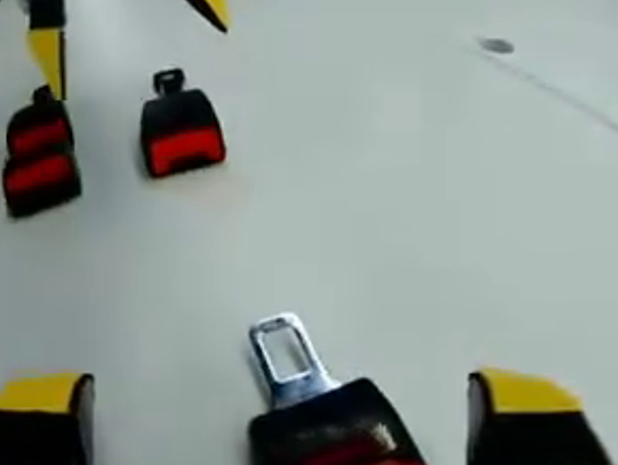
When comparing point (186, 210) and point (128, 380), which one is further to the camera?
point (186, 210)

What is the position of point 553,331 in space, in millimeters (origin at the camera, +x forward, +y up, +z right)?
(185, -48, 114)

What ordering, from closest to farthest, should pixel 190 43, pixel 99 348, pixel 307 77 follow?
pixel 99 348
pixel 307 77
pixel 190 43

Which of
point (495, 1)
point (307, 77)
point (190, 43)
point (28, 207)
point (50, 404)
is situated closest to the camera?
point (50, 404)

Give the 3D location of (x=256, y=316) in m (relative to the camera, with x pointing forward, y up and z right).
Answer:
(0.199, -0.038, -0.023)

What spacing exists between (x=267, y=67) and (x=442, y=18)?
241 millimetres

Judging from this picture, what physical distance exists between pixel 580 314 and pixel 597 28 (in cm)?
50.3

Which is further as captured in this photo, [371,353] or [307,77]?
[307,77]

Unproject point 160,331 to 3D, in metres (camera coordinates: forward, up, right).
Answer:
(0.192, -0.046, -0.065)

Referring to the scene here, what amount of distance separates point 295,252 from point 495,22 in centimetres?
42.6

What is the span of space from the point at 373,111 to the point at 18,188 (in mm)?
250

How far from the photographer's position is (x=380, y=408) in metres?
0.136

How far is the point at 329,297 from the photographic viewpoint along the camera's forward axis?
206 millimetres

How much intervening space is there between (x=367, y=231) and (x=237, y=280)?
0.072 metres

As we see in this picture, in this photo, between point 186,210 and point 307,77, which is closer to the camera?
point 186,210

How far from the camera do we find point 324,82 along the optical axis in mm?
355

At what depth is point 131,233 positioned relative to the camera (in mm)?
236

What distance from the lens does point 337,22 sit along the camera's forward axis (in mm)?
463

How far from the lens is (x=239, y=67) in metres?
0.383

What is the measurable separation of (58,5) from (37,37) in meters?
0.025

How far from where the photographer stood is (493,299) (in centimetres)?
20.0

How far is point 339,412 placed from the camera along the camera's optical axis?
0.446 ft

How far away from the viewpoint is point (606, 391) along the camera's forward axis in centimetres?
16.0
